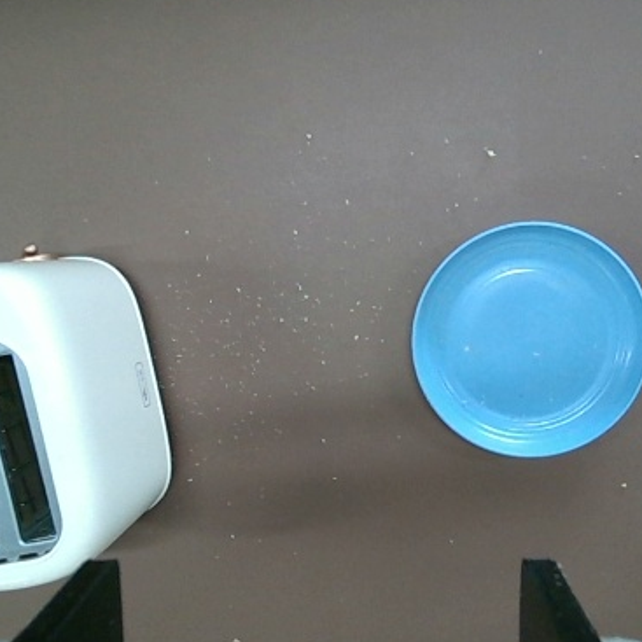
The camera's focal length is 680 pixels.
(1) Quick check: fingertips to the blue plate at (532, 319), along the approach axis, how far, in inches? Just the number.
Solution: 16
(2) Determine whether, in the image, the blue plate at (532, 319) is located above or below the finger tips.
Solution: above
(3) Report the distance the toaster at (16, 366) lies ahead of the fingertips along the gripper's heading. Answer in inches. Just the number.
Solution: 11
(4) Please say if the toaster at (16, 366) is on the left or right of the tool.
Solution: left
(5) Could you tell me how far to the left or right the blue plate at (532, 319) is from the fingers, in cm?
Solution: right: 15
